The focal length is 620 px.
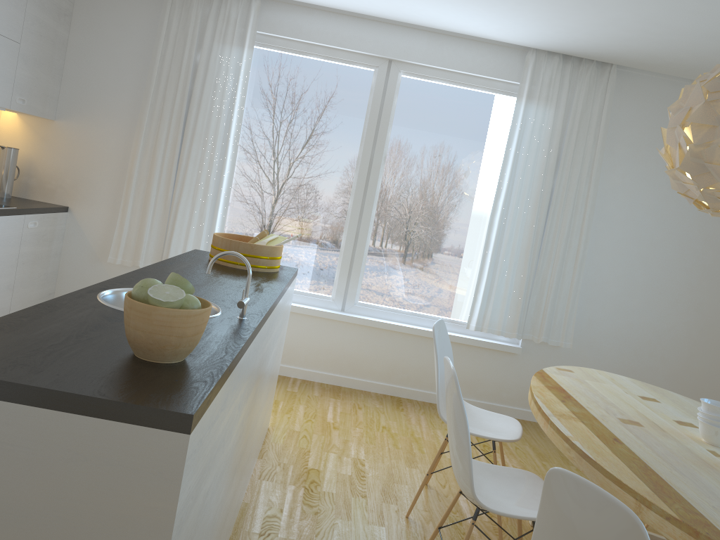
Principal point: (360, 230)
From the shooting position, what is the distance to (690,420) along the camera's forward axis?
2.74 m

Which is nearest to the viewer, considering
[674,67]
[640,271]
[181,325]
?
[181,325]

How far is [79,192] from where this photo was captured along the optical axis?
4567 mm

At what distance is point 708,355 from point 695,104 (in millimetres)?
3166

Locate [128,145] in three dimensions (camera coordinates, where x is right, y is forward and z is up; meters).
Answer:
(-1.70, 4.55, 0.62)

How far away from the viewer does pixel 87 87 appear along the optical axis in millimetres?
4524

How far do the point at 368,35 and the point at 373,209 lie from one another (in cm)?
128

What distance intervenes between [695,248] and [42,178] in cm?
487

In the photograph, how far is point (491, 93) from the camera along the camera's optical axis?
4663 millimetres

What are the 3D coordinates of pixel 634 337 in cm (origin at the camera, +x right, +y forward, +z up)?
(207, 469, -81)

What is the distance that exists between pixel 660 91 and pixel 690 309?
1.64 meters

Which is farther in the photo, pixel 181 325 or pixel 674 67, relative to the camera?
pixel 674 67

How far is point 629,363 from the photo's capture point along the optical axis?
185 inches

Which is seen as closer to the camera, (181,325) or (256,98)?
(181,325)

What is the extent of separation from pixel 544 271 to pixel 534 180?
0.67 metres

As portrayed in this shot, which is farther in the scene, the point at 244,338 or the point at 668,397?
the point at 668,397

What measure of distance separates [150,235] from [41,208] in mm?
726

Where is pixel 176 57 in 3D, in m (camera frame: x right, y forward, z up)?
(-1.32, 4.47, 1.24)

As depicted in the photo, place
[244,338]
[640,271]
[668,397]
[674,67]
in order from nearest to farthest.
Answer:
[244,338] < [668,397] < [674,67] < [640,271]

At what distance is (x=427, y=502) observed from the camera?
10.1 ft

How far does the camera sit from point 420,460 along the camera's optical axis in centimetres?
358

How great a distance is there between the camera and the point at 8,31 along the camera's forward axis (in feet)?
12.3

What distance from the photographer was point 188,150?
14.7ft
